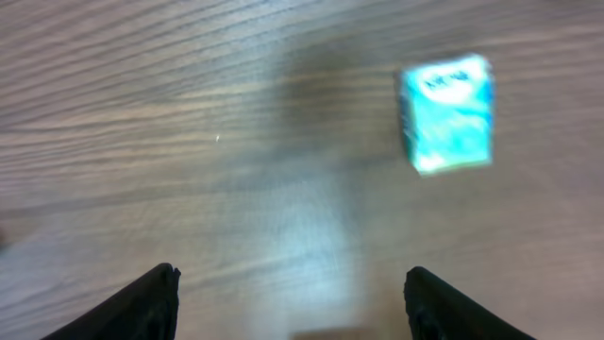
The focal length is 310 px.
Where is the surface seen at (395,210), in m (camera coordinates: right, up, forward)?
(0.085, -0.037, 0.269)

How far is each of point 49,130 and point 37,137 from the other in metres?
0.01

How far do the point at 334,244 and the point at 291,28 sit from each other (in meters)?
0.19

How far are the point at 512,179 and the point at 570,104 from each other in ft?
0.22

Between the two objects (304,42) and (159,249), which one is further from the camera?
(159,249)

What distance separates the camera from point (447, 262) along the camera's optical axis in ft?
0.95

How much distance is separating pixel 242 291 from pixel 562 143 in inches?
12.34

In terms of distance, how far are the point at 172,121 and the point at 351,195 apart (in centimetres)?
15.9

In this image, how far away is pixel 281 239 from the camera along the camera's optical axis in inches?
11.23

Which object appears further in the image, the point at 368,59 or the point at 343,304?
the point at 343,304

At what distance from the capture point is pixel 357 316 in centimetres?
32.3

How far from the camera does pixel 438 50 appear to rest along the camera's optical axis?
0.21 meters

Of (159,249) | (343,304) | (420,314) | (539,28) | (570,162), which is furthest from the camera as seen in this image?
(343,304)

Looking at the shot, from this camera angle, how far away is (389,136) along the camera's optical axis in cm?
24.2

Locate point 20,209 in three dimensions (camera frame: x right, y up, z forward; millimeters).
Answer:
(-258, -38, 281)

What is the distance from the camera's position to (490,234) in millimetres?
276

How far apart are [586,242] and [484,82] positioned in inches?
8.03

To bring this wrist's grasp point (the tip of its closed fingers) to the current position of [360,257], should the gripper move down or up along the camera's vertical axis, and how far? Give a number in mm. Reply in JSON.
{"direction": "down", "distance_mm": 50}

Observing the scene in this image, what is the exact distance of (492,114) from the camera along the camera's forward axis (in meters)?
0.23

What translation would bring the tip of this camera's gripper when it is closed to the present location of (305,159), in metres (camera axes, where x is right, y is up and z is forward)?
(0.005, 0.043, 0.157)

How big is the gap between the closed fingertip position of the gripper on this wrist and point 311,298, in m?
0.24

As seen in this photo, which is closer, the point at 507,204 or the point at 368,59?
the point at 368,59

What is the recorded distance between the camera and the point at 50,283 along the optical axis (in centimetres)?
31.7

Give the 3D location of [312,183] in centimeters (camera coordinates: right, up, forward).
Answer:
(1.2, -1.3, 26.1)

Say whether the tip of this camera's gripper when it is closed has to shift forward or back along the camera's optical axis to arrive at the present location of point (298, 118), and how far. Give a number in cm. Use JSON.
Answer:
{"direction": "forward", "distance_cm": 14.4}

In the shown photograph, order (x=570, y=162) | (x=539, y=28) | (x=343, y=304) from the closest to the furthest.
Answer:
(x=539, y=28) → (x=570, y=162) → (x=343, y=304)

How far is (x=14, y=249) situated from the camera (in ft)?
0.98
